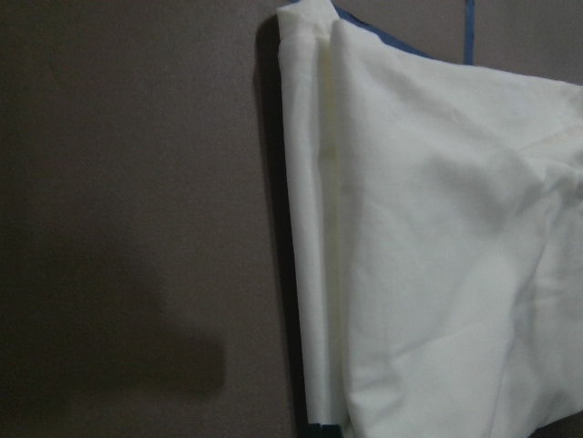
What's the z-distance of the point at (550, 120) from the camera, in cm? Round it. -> Approximately 32 centimeters
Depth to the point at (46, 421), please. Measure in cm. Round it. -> Approximately 14 centimeters
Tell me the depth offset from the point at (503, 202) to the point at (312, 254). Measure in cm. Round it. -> Approximately -8 centimeters
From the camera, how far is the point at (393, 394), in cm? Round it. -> Approximately 21 centimeters
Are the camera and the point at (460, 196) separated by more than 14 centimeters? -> Yes
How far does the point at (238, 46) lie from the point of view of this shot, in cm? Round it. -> Approximately 19 centimeters
